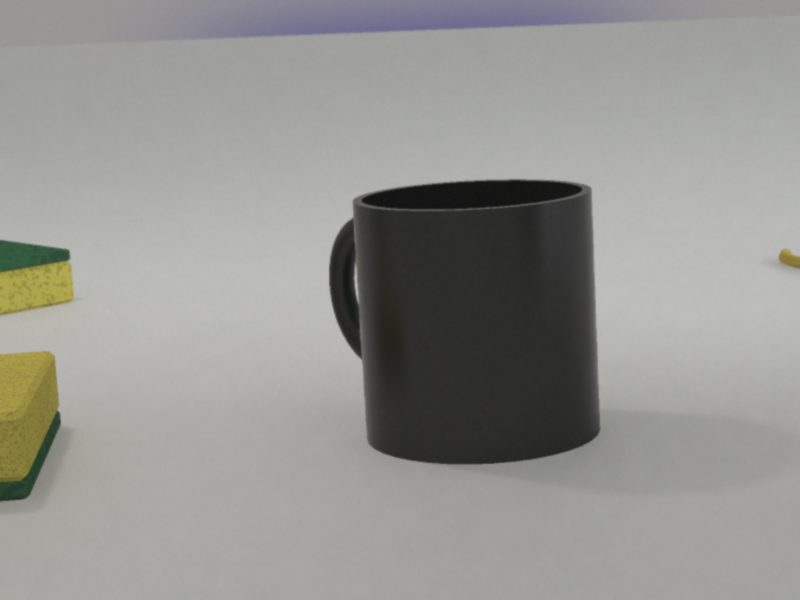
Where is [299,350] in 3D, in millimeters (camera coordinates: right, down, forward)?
(-44, 22, 747)

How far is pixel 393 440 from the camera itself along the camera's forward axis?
569 millimetres

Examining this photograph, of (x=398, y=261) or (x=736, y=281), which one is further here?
(x=736, y=281)

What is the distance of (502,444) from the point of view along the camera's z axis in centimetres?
55.5

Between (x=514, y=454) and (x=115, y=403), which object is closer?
(x=514, y=454)

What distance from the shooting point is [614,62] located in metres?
2.98

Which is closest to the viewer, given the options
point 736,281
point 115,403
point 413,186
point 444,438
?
point 444,438

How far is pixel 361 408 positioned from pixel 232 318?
0.20 meters

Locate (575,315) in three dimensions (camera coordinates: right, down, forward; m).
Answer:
(0.058, 0.005, 0.562)

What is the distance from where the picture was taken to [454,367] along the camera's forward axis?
1.808 ft

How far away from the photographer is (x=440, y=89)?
8.209 ft

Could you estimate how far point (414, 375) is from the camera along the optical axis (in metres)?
0.56

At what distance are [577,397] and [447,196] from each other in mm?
96

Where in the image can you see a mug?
(472, 318)

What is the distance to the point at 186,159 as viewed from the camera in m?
1.65

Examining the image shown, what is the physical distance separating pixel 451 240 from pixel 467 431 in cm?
6.3

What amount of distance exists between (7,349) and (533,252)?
328 millimetres

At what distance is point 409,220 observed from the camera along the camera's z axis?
0.55 meters
